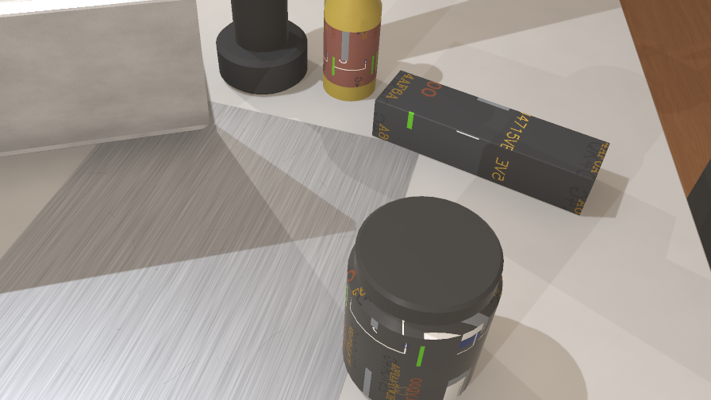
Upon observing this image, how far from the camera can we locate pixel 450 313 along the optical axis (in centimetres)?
30.7

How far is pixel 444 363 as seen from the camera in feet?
1.102

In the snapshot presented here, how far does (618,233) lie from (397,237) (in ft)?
0.750

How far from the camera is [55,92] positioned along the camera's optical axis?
0.420m

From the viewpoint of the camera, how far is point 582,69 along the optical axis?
62.4cm

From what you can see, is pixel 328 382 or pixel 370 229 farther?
pixel 328 382

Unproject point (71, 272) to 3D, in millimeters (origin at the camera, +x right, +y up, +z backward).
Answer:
(-188, -48, -437)

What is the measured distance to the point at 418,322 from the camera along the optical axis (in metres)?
0.313

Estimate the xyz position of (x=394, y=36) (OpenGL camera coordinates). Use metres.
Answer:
(0.039, 0.160, -0.647)

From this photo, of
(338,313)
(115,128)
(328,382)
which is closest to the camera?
(328,382)

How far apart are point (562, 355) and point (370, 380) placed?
0.130 meters

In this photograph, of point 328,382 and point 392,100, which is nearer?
point 328,382

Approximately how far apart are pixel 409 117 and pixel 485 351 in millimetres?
193

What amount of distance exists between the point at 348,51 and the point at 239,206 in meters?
0.159

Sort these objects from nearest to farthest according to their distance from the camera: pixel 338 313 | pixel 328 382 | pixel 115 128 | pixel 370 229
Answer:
pixel 370 229
pixel 328 382
pixel 338 313
pixel 115 128

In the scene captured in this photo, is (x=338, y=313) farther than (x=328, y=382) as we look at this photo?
Yes

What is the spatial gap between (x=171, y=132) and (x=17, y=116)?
0.118 metres

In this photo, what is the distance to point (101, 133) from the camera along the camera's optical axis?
1.661ft

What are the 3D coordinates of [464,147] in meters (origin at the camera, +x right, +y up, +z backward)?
(0.084, 0.040, -0.504)

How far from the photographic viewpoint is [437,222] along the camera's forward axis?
13.45 inches

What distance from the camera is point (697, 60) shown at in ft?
5.825

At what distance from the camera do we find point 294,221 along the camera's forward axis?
477 mm

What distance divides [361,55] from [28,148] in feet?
0.890
